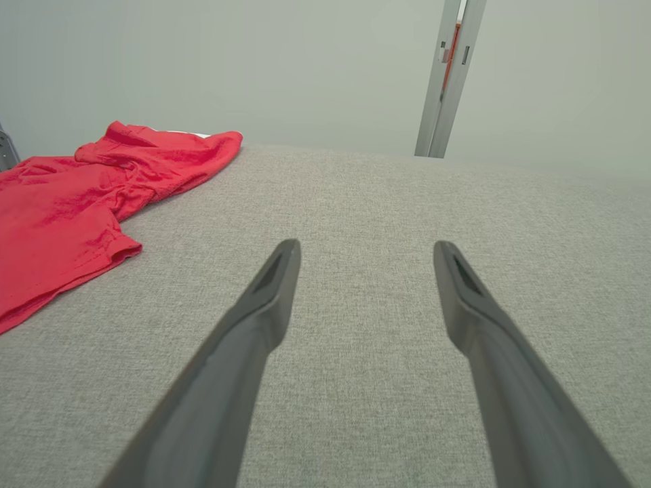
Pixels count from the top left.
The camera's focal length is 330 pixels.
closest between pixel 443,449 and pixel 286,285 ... pixel 286,285
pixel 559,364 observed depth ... 202 millimetres
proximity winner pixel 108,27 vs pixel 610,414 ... pixel 610,414
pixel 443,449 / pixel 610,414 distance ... 110 millimetres
